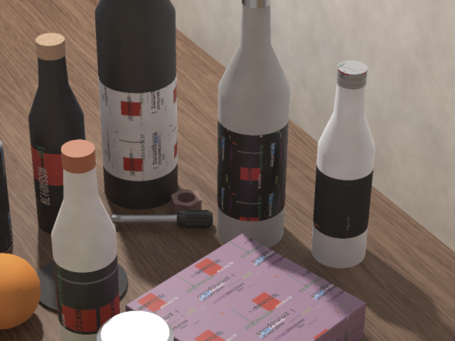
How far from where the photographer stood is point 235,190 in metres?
1.26

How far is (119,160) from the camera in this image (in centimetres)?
133.6

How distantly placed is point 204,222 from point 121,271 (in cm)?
12.0

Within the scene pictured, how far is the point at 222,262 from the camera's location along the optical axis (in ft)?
3.97

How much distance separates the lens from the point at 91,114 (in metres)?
1.55

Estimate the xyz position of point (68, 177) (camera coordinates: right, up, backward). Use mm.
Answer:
(-142, -6, -1045)

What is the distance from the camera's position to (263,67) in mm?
1197

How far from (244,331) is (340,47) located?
67.7 cm

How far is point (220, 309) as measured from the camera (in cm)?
114.6

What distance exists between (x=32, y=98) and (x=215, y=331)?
588mm

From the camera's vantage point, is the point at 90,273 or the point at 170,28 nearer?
the point at 90,273

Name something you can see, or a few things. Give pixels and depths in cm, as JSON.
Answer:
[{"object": "bottle", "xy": [252, 134], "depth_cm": 122.1}, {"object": "nut", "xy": [185, 200], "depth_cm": 137.4}]

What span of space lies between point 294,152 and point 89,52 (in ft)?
1.28

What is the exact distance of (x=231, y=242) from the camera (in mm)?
1238

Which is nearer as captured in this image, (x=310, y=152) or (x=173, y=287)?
(x=173, y=287)

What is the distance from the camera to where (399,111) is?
1606 mm

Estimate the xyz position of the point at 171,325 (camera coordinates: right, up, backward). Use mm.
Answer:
(-54, -148, -1125)

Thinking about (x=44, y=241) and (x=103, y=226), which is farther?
(x=44, y=241)
